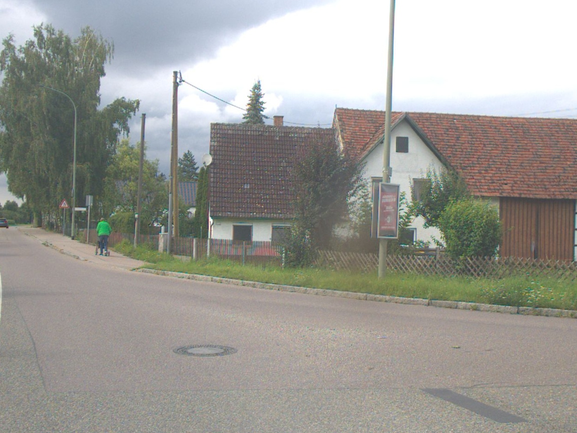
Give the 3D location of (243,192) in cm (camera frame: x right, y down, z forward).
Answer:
(-244, -123, 4000)

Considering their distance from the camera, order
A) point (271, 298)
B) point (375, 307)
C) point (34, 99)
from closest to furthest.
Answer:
point (375, 307), point (271, 298), point (34, 99)

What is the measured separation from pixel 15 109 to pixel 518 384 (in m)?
66.0

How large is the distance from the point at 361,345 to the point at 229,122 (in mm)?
34918

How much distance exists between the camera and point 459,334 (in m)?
10.4

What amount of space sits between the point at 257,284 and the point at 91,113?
53615mm

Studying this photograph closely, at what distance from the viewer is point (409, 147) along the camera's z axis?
4051 centimetres

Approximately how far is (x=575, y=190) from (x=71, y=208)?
43.2 meters

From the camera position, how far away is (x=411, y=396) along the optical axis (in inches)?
267

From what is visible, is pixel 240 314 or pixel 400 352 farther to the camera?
pixel 240 314

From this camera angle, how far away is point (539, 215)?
40.9 m

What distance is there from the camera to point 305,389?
7039 mm

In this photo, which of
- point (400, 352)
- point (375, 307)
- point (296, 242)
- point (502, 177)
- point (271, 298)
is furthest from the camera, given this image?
point (502, 177)

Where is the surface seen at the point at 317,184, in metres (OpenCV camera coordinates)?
(0.98, -1.04, 25.05)

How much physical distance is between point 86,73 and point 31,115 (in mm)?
8336

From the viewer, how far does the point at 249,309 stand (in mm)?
13318

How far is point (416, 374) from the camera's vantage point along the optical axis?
7760 mm

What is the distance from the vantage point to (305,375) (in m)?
7.57

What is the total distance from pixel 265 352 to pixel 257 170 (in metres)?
32.6

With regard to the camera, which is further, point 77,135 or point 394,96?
point 77,135

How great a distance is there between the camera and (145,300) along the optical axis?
48.1 ft

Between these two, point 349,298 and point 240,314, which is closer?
point 240,314

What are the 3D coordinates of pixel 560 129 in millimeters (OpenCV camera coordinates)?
(16132, -4937, 44598)
